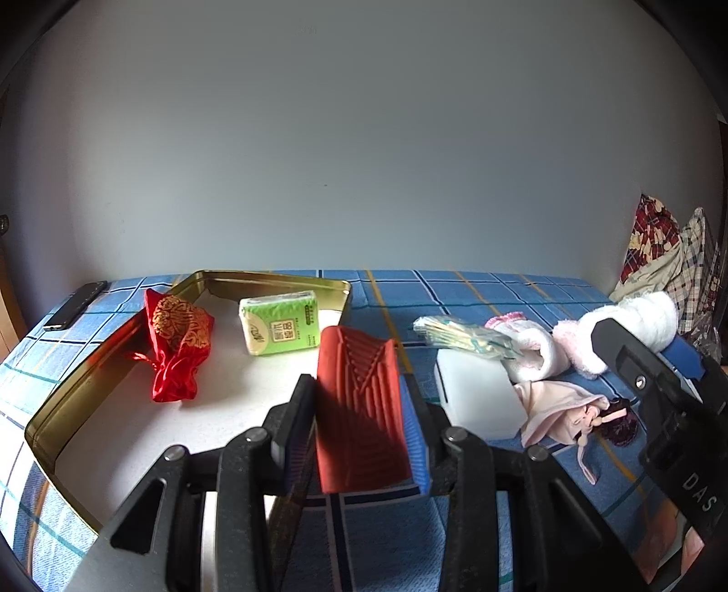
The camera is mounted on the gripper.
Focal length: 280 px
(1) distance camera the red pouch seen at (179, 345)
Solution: Close to 20.3 cm.
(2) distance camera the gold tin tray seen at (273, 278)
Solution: Close to 29.7 cm.
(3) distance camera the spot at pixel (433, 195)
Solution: Close to 40.5 cm.
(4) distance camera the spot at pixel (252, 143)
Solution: Close to 33.1 cm.
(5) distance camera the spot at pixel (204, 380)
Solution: Close to 20.7 cm.
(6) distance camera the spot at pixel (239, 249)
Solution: Close to 40.7 cm.
